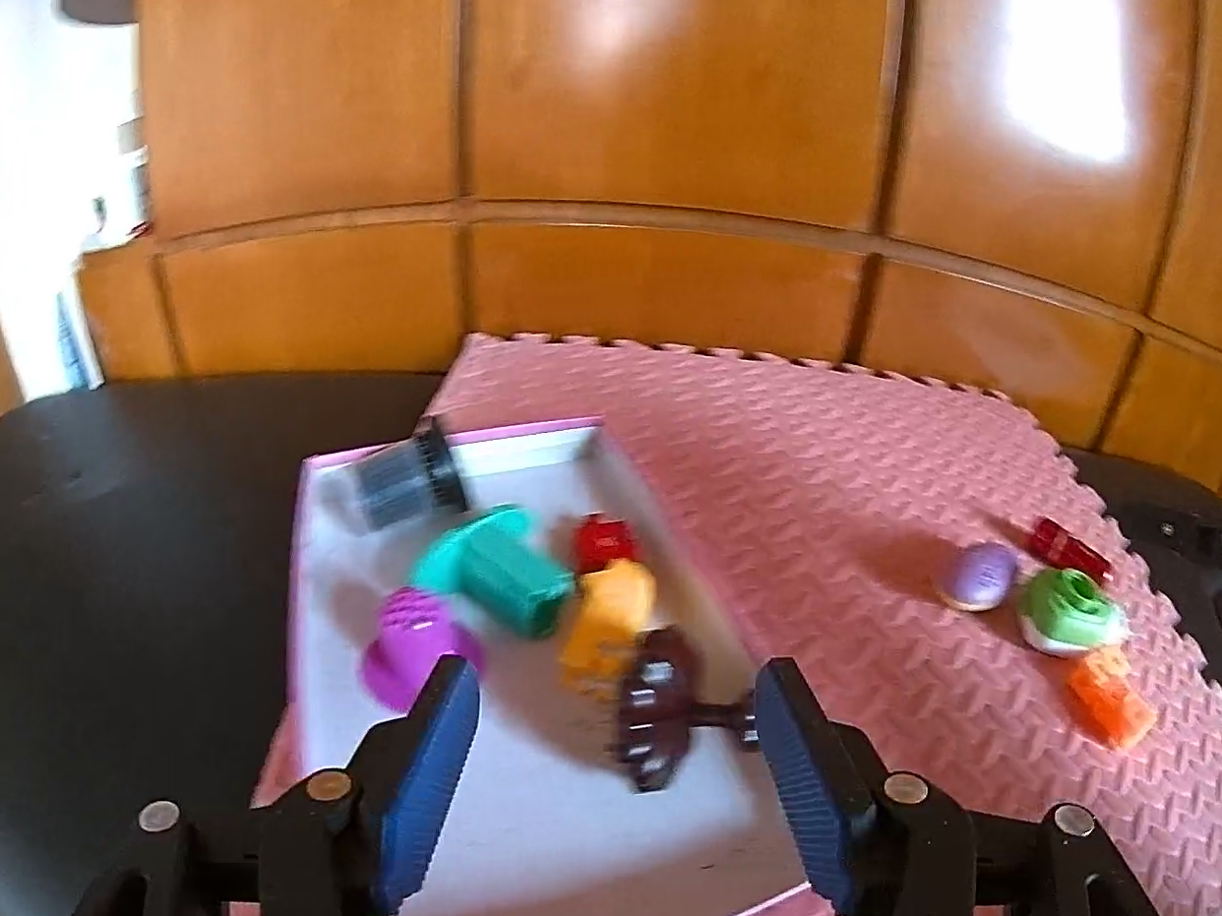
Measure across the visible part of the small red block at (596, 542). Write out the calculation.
Actual size ≈ 3.3 cm
Opposite edges: (570, 549), (632, 533)
Size in pixels = sqrt((632 - 570)^2 + (549 - 533)^2) = 64 px
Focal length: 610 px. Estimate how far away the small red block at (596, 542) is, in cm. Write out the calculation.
Depth = focal length * actual size / size in pixels = 610 * 3.3 / 64 = 31.5 cm
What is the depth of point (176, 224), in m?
0.475
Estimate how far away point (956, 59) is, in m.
0.362
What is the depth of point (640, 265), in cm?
51.7
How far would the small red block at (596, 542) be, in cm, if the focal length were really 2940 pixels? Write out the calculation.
Depth = focal length * actual size / size in pixels = 2940 * 3.3 / 64 = 151.6 cm
